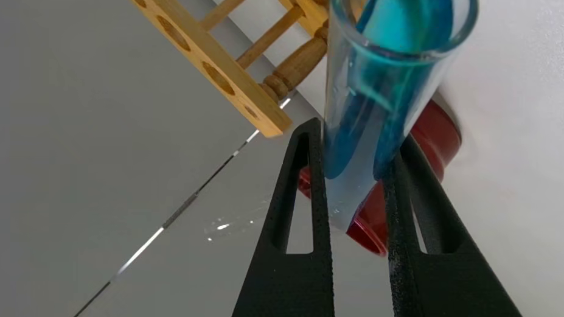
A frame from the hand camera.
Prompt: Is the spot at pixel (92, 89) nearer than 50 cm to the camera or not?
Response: yes

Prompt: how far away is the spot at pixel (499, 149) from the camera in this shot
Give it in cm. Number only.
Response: 22.4

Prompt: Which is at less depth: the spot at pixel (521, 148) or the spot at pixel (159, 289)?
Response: spot at pixel (521, 148)

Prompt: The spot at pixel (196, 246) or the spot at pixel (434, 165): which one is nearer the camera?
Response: spot at pixel (434, 165)

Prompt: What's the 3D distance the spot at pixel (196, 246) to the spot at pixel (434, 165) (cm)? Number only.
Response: 27.1

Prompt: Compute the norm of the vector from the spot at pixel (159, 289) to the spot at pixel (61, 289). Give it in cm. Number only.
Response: 8.7

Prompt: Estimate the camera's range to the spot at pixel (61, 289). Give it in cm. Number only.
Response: 39.3

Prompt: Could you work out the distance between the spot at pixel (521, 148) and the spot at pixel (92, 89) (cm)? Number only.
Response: 36.4

